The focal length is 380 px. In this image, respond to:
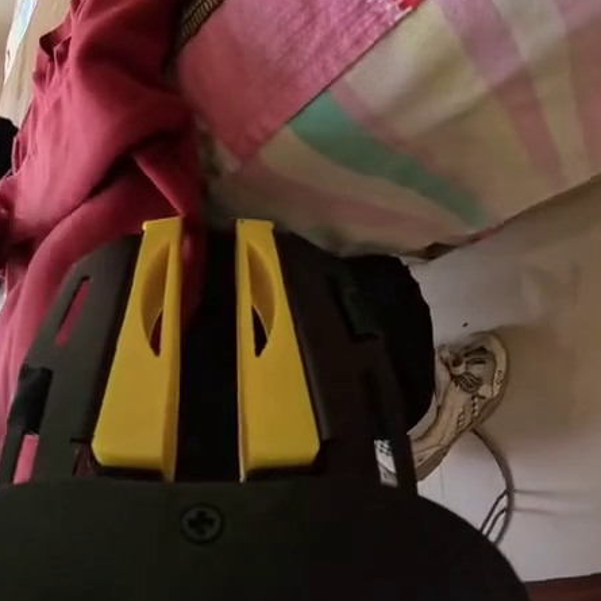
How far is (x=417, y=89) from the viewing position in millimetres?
169

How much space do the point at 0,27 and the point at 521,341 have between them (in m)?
2.810

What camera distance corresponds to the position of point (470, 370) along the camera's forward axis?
65.9 cm

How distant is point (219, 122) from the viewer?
0.203 m

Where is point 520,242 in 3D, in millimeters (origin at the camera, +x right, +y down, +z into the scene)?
(423, -91, 673)

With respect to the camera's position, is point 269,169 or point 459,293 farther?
point 459,293

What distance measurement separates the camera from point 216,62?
0.182 metres

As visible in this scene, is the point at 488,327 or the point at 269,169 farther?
the point at 488,327

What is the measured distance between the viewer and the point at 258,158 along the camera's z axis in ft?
0.709

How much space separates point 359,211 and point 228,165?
4.19 inches

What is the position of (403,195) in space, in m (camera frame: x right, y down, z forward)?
(0.077, -0.073, 0.268)

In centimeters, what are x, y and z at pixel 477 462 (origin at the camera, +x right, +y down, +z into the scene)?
(39.2, 35.2, 76.8)

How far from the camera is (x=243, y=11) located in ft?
0.524

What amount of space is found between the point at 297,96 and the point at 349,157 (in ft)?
0.172

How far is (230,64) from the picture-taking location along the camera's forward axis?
0.179 meters

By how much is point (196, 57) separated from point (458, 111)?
153 millimetres

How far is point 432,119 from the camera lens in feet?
0.622

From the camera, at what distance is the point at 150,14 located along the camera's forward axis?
17.2 centimetres

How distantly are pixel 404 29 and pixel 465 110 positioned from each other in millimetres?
61

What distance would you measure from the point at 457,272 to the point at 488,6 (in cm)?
66.8
